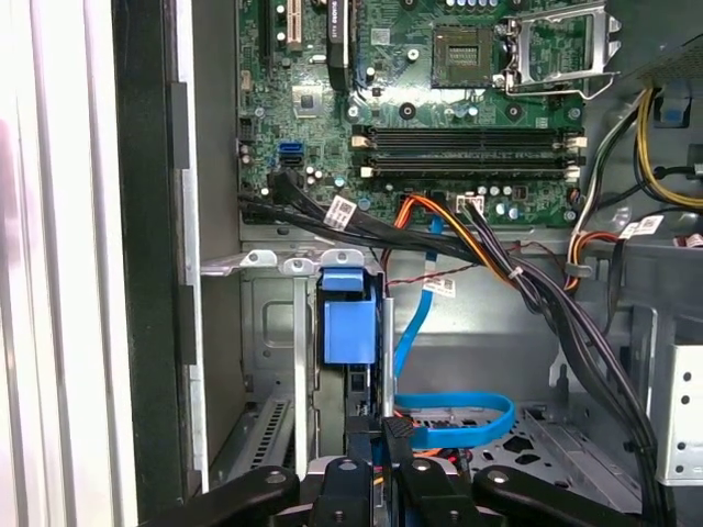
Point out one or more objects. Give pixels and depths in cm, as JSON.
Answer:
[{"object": "edge-on disk", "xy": [352, 328], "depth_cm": 18.1}]

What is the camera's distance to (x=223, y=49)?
278 millimetres

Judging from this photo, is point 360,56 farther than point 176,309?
Yes

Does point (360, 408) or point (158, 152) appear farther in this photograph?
point (360, 408)

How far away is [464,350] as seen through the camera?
346mm

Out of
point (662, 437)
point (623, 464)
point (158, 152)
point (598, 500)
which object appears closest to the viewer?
point (158, 152)

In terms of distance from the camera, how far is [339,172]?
31.3 cm

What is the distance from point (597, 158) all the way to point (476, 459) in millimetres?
225

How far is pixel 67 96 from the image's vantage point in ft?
1.079

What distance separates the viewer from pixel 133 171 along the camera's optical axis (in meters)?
0.159

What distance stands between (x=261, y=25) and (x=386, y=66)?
3.55 inches

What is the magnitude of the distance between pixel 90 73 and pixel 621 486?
455 mm

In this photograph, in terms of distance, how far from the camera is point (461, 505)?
9.5 centimetres

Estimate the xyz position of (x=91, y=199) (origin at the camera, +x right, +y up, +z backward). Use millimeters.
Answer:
(-200, 55, -335)

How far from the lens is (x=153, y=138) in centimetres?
15.8

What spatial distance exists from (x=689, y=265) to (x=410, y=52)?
0.707 feet

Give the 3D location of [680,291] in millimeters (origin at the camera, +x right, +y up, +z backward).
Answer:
(168, -11, -218)

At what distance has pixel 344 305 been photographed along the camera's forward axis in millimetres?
180
